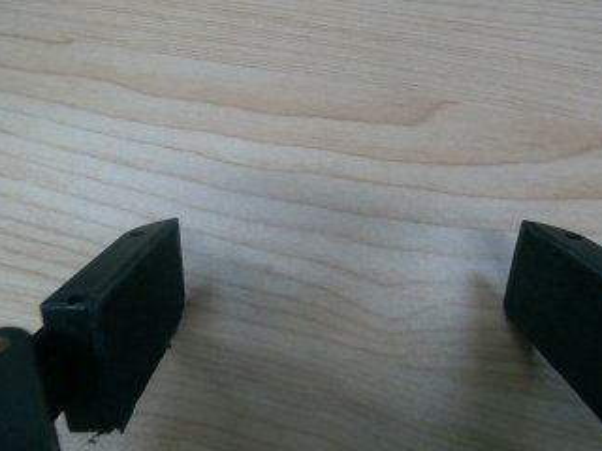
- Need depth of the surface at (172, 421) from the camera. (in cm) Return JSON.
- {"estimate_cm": 9.1}
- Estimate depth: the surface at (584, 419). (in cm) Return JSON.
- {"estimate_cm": 9.2}
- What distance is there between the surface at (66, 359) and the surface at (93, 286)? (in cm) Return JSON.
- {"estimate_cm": 1.2}
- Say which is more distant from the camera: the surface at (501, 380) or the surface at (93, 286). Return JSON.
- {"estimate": "surface at (501, 380)"}
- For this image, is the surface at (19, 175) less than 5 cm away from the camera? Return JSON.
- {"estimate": false}
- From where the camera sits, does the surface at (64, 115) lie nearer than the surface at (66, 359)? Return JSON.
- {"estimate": false}
